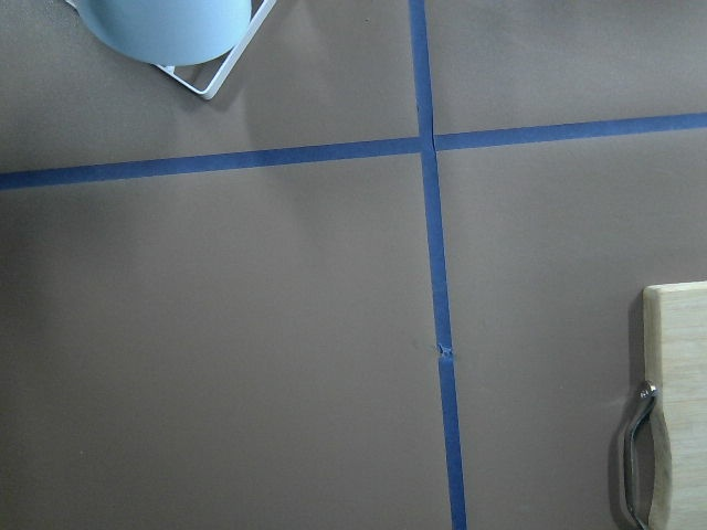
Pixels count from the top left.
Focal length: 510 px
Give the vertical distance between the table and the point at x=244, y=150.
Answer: about 0.0 cm
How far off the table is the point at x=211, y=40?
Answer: about 9.7 cm
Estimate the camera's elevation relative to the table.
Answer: about 32.3 cm
